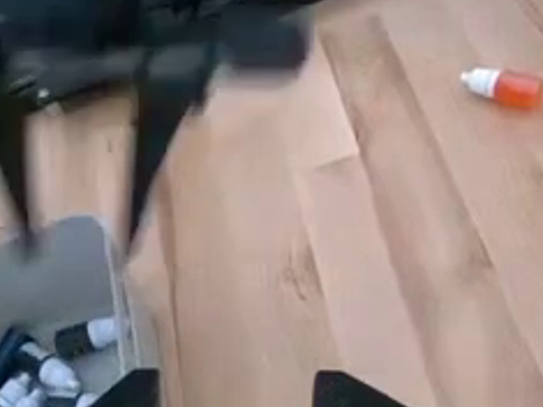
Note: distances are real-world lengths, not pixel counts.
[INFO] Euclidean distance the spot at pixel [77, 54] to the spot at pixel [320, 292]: 21.8 cm
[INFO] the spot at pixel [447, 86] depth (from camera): 51.9 cm
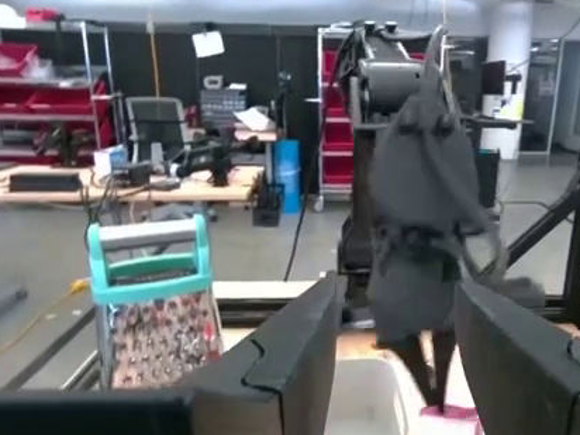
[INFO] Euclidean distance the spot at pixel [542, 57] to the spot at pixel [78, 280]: 457.7 cm
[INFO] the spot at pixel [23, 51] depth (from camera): 451.0 cm
